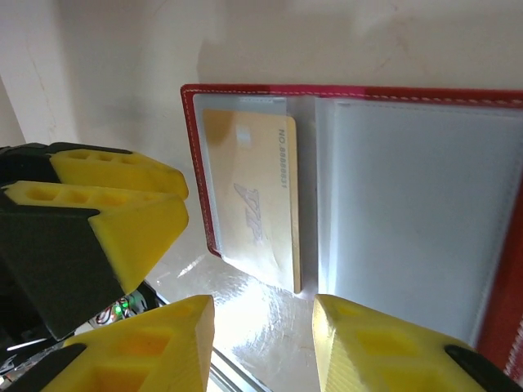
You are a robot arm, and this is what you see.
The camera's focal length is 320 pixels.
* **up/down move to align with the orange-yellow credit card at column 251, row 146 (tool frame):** Up by 2.9cm.
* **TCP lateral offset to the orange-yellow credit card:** Left by 0.6cm.
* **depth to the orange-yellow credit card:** 13.7cm.
